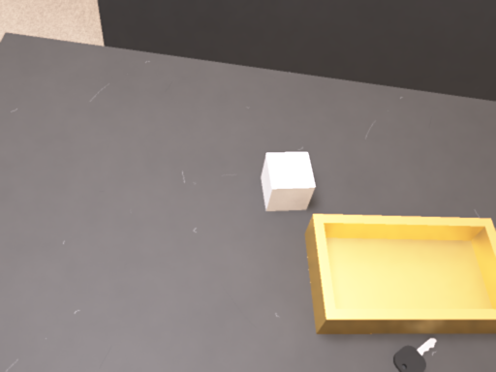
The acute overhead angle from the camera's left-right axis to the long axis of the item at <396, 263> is 2 degrees.
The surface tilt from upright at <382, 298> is 90 degrees.
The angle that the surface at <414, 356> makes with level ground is 0 degrees.
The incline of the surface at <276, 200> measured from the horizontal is 90 degrees.
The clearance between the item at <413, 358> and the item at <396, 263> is 0.5 cm.
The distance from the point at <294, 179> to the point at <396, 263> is 11.5 cm.
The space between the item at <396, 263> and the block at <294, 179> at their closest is 2.5 cm.
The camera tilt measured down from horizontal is 55 degrees.
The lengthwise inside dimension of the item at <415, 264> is 14.4 cm.
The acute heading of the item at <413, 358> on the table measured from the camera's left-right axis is 36 degrees.
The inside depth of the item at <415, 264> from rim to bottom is 2.6 cm.
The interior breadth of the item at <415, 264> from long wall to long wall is 7.5 cm.
